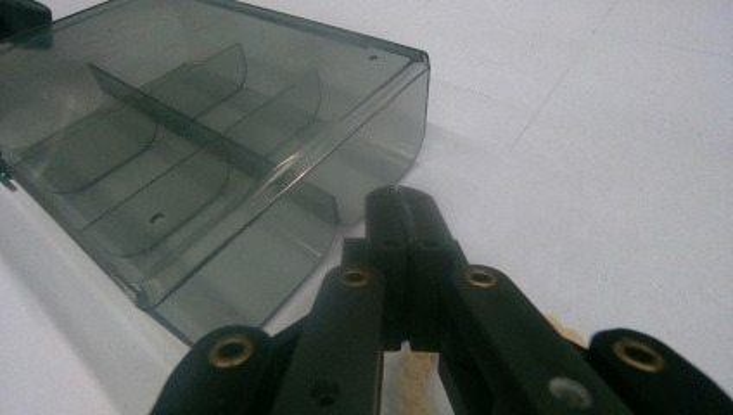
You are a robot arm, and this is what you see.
From the camera's point of view, is point (457, 172) more than 30 centimetres away? Write 1 for yes and 0 for no.

0

In this photo, does point (524, 253) lie less than 8 centimetres from the point the shot was taken from? Write 1 for yes and 0 for no.

0

Hey, which is nearer the camera, point (42, 367) or point (550, 178)?

point (42, 367)

what is distance between point (42, 367) and point (726, 242)
Report lengths in centimetres. Just the number.

23.6

Which is farther out, point (441, 128) or point (726, 242)?

point (441, 128)

